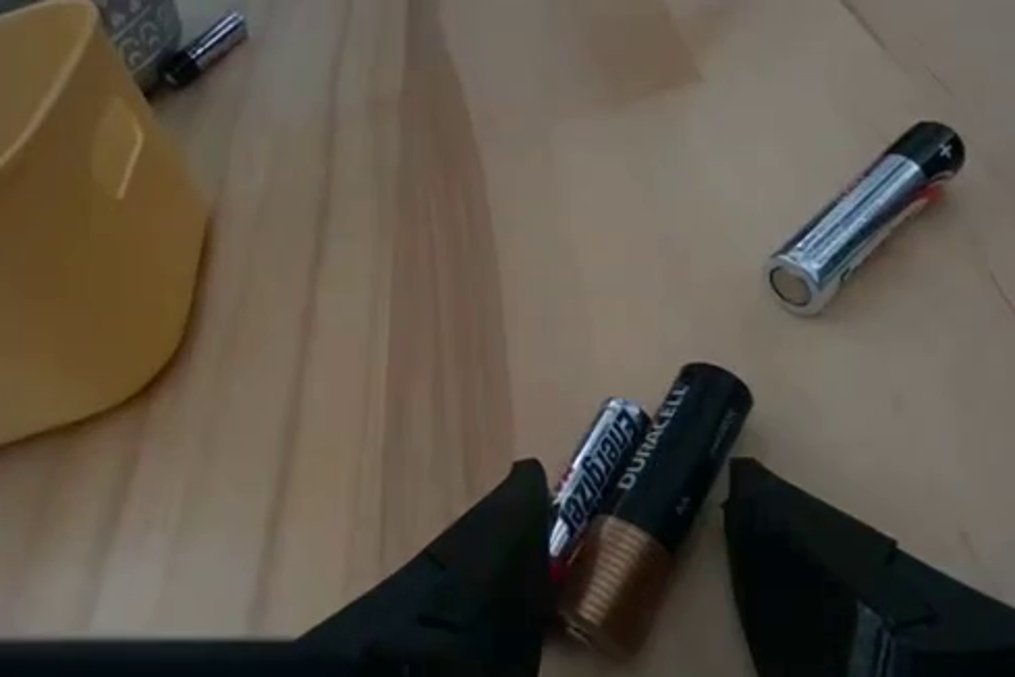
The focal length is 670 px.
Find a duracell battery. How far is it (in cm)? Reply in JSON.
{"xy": [634, 538], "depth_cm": 10.2}
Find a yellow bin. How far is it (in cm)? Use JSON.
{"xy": [48, 204], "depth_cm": 13.0}
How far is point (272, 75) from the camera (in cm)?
24.9
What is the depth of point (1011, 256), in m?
0.13
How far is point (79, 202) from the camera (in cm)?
13.7
